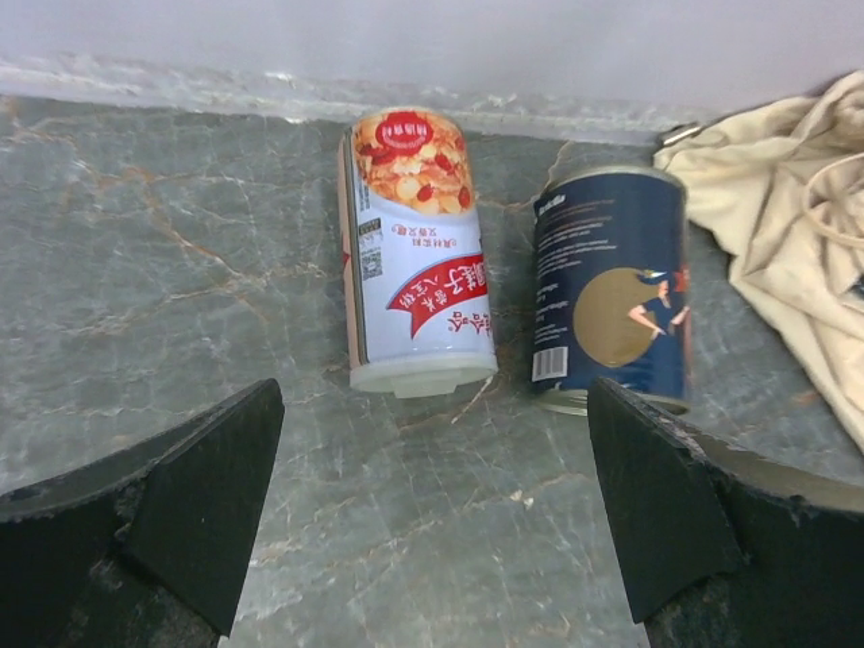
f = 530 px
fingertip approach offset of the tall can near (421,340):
4.8 centimetres
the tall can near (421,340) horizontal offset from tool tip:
left by 0.5 centimetres
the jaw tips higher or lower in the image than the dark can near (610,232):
lower
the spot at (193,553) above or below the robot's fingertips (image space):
below
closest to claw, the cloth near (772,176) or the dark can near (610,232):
the dark can
